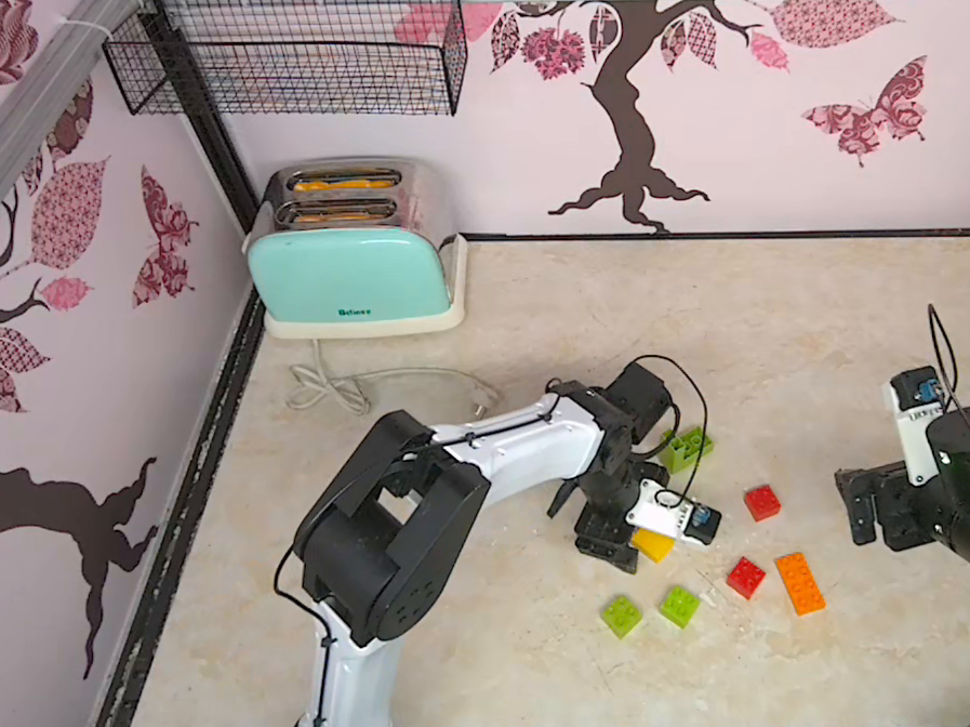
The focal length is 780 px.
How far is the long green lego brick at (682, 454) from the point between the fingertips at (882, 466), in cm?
26.4
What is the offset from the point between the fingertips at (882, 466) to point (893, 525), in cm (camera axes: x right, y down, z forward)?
-2.7, 2.9, -10.0
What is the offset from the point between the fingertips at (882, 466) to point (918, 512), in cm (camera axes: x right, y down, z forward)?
-1.2, 1.5, -11.3
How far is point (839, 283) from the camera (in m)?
1.187
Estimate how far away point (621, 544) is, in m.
0.811
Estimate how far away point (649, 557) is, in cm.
90.7
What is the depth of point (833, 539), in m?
0.927
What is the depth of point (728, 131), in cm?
114.7
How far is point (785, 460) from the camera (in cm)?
99.4
